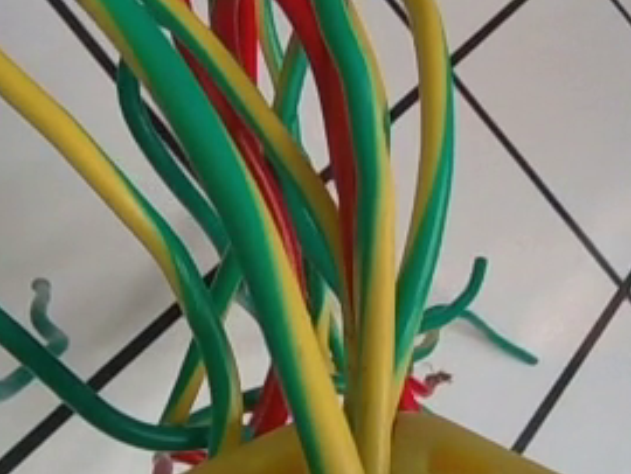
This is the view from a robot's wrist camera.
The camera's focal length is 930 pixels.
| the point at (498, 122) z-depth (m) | 0.32 |
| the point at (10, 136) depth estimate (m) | 0.24 |
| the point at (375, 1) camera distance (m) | 0.31 |
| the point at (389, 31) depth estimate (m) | 0.31 |
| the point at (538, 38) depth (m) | 0.34 |
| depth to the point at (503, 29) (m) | 0.33 |
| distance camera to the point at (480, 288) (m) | 0.29 |
